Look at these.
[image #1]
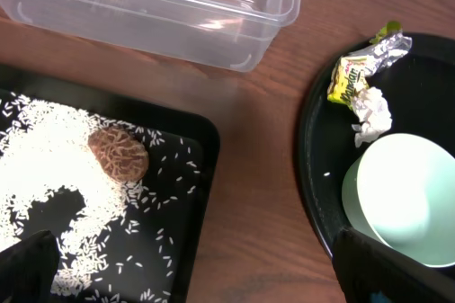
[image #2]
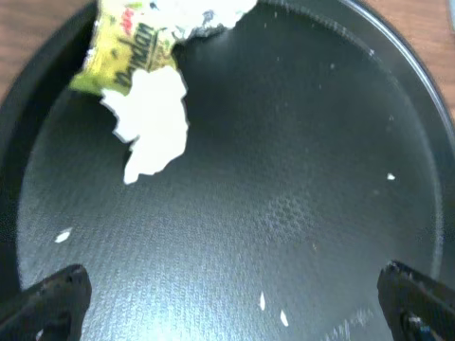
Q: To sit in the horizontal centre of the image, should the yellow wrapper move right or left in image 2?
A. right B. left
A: A. right
